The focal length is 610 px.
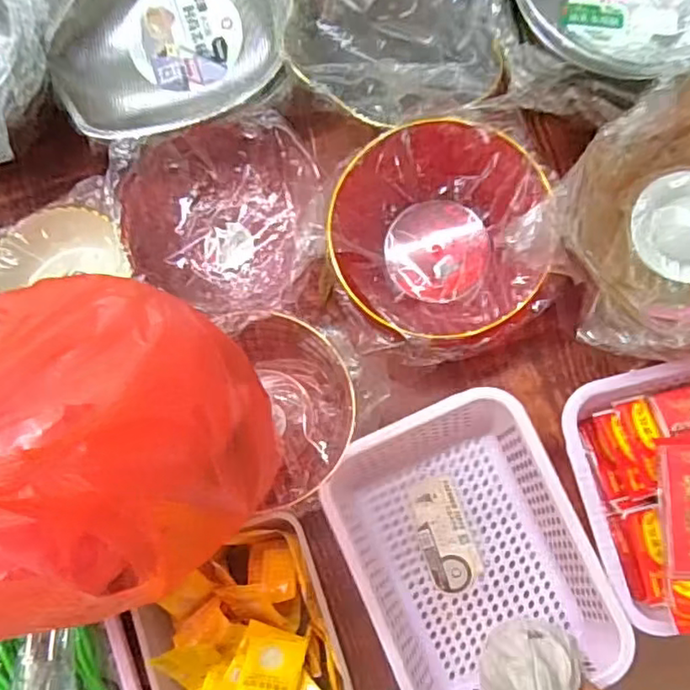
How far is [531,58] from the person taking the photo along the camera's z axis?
2.190ft

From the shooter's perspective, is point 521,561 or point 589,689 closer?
point 589,689

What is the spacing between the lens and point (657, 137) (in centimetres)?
65.7

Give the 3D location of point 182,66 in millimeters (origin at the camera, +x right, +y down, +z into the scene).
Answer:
(-197, -330, 809)

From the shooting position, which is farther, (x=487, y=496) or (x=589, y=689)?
(x=487, y=496)

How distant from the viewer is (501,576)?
2.083 ft

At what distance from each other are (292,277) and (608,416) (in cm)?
36.2

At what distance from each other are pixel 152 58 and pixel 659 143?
1.957ft

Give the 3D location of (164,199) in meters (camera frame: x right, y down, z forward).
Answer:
(-0.214, -0.166, 0.769)

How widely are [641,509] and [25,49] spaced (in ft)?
2.65

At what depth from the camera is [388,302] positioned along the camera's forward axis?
26.00 inches

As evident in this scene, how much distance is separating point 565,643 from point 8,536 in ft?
1.56

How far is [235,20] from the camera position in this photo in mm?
823

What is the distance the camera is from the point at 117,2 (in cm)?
80.2

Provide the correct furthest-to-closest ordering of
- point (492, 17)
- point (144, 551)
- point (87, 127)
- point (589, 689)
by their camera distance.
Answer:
1. point (87, 127)
2. point (492, 17)
3. point (589, 689)
4. point (144, 551)

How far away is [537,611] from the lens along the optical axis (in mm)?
619

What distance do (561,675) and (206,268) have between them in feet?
1.91

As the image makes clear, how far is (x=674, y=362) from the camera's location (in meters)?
0.59

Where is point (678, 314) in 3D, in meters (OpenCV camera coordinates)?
(0.340, -0.027, 0.625)

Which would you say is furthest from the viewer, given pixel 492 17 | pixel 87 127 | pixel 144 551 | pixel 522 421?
pixel 87 127

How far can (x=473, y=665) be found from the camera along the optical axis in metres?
0.61

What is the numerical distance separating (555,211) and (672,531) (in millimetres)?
325

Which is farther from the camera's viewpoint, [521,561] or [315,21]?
[315,21]
